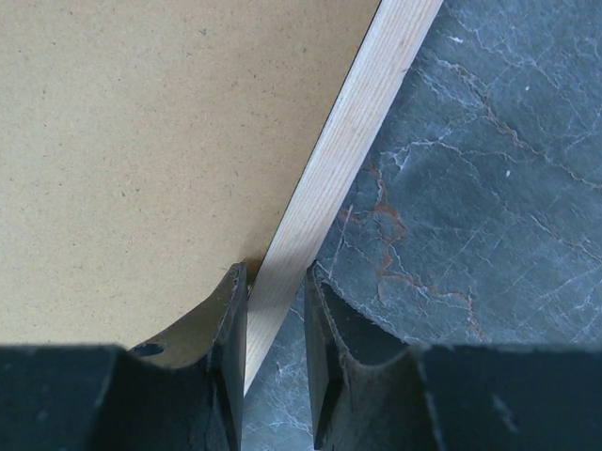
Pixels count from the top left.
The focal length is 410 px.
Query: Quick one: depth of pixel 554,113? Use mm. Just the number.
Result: 144
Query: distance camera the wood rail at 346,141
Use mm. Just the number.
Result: 132
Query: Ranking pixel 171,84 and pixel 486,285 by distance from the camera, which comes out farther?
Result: pixel 486,285
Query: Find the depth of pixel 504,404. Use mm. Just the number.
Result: 32
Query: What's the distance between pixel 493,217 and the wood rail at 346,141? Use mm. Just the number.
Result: 67
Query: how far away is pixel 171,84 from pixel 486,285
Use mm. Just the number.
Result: 140
